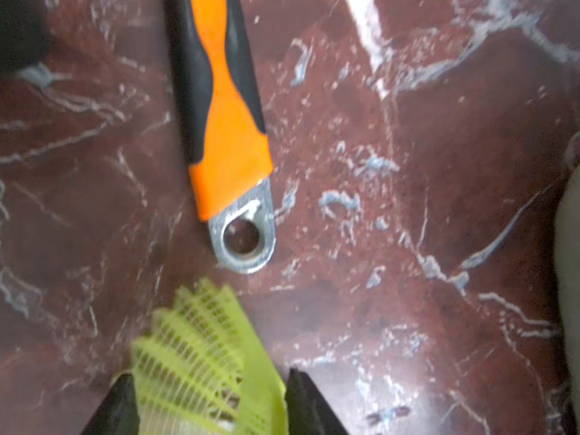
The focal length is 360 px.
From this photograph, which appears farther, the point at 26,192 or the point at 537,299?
the point at 537,299

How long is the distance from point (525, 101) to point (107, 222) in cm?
17.5

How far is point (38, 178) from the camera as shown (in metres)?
0.11

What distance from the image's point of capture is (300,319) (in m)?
0.14

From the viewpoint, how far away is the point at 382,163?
15.1 centimetres

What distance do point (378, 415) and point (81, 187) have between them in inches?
5.42

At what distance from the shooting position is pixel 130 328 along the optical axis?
12.2 cm

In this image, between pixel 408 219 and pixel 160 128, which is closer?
pixel 160 128

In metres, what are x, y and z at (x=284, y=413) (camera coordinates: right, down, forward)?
(-0.003, 0.050, 0.108)

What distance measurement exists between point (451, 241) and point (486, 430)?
0.07 metres

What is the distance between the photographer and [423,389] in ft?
0.54

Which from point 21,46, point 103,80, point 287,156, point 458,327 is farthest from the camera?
point 458,327

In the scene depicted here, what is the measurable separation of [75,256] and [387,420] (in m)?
0.13

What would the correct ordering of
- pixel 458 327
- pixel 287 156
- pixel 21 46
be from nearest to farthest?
pixel 21 46
pixel 287 156
pixel 458 327

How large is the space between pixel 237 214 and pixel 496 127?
11.6 centimetres

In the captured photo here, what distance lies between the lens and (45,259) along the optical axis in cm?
11.0

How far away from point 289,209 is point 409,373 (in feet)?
0.25

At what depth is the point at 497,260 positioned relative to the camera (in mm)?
172

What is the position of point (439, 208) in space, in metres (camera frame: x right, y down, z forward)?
(0.057, -0.004, 0.161)

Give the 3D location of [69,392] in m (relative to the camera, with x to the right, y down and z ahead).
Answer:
(-0.075, 0.056, 0.116)

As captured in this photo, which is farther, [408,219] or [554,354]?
[554,354]

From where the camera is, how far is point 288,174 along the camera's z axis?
0.453 feet

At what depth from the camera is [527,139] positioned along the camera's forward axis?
17.3 cm
